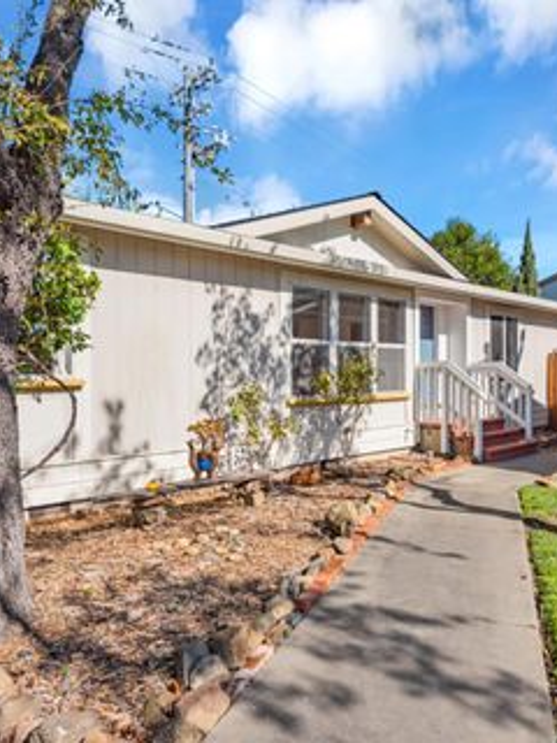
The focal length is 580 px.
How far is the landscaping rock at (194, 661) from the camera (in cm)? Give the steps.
Opposite edges: (203, 639), (182, 684)
Actual size ≈ 24.8 cm
Apparent size = √((203 - 182)² + (684 - 639)²) = 50 px
Depth = focal length × actual size / apparent size = 580 × 24.8 / 50 = 287.7 cm
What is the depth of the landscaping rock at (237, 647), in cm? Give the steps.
Opposite edges: (224, 662), (261, 632)
Actual size ≈ 24.7 cm
Apparent size = √((261 - 224)² + (662 - 632)²) = 48 px
Depth = focal length × actual size / apparent size = 580 × 24.7 / 48 = 298.5 cm
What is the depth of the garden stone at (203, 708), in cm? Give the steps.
Opposite edges: (219, 683), (186, 726)
Actual size ≈ 23.3 cm
Apparent size = √((219 - 186)² + (726 - 683)²) = 54 px
Depth = focal length × actual size / apparent size = 580 × 23.3 / 54 = 250.3 cm
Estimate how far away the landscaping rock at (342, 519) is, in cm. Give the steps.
Opposite edges: (342, 501), (342, 536)
Actual size ≈ 31.4 cm
Apparent size = 536 - 501 = 35 px
Depth = focal length × actual size / apparent size = 580 × 31.4 / 35 = 520.3 cm
